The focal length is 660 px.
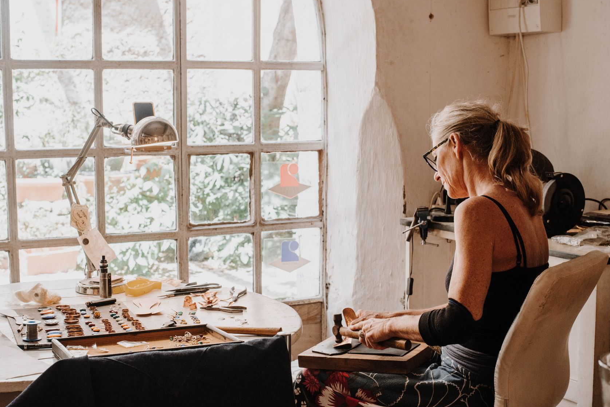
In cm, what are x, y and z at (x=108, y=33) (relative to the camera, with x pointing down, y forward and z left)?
(-85, 329, 99)

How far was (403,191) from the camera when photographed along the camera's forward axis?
3.43 meters

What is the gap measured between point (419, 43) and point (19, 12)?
198 centimetres

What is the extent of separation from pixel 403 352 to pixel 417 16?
199 centimetres

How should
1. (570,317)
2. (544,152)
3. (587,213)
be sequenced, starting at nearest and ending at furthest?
(570,317)
(587,213)
(544,152)

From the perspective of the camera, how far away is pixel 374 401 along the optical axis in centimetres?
195

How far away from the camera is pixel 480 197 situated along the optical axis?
74.6 inches

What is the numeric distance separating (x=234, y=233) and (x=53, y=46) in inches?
52.7

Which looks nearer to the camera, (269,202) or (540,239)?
(540,239)

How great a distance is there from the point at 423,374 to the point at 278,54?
7.20 feet

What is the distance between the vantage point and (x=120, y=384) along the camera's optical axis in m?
1.41

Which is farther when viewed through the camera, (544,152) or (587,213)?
(544,152)

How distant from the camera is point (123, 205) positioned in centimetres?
342

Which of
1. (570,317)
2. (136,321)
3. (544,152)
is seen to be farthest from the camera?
(544,152)

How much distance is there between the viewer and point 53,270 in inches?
131

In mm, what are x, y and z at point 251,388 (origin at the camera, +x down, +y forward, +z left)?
(431, 1520, 125)

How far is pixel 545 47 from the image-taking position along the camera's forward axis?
341cm

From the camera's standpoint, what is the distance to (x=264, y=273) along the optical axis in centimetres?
380

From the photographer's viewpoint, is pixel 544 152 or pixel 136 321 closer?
pixel 136 321

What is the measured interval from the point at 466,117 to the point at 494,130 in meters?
0.09

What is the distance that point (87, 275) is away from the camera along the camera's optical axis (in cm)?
277

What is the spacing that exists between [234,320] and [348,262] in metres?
1.51

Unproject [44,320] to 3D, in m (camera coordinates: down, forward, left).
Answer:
(0.40, 2.25, 0.90)
